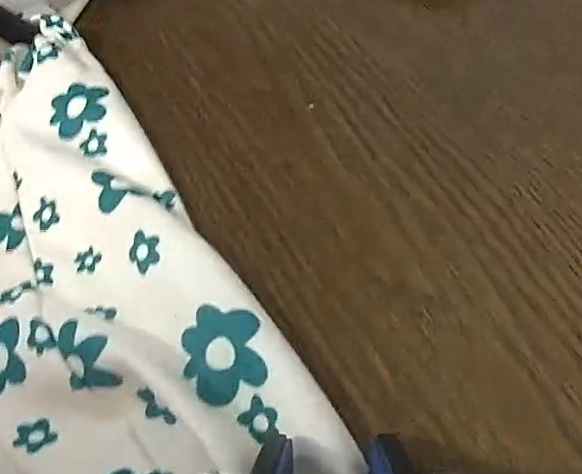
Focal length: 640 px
less depth (the point at (327, 374) vs the point at (392, 181))	The point at (327, 374)
the point at (294, 201) z distance from camera	8.9 inches
camera range to the point at (458, 173)	8.5 inches
